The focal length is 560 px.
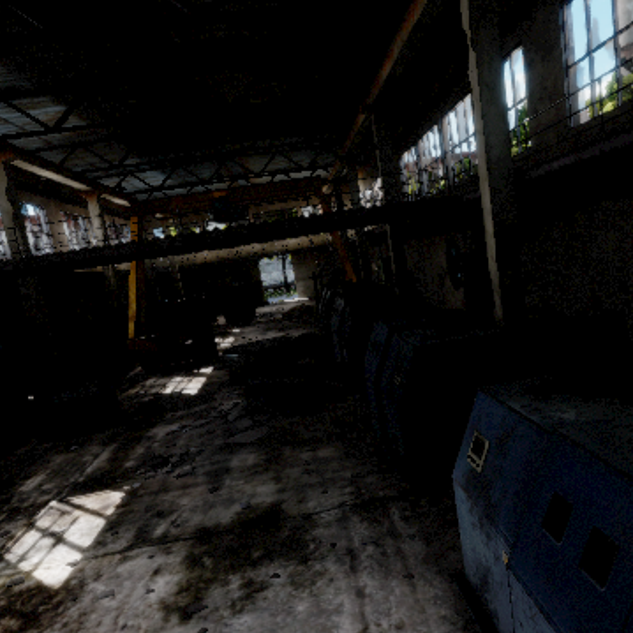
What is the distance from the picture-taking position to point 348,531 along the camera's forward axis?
6185 mm

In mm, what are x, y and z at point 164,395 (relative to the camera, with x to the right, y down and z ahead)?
(-3712, 2050, 14275)

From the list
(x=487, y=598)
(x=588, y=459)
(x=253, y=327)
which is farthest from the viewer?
(x=253, y=327)

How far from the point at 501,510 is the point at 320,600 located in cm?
219

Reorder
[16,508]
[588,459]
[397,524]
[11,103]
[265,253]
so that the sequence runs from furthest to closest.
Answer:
[265,253], [11,103], [16,508], [397,524], [588,459]

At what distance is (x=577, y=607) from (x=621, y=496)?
0.59m

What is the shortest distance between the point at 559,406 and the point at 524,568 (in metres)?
1.25

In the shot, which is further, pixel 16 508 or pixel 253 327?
pixel 253 327

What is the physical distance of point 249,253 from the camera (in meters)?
48.9

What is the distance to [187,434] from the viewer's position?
37.6ft

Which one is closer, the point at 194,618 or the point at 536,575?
the point at 536,575

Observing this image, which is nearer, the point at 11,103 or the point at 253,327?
the point at 11,103

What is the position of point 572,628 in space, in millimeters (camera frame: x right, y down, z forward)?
(1228, 1501, 2496)

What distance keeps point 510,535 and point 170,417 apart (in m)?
10.9

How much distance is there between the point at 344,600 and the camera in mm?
4912

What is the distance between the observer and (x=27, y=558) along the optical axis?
23.1ft

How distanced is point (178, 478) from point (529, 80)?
12.4m

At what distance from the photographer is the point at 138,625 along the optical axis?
5.16m

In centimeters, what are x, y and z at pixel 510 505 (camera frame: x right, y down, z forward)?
(131, 128, 360)

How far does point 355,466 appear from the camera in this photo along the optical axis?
8.12 meters

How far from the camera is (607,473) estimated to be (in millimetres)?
2591

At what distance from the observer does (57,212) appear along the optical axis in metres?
31.3

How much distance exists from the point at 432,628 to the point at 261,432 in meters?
6.66
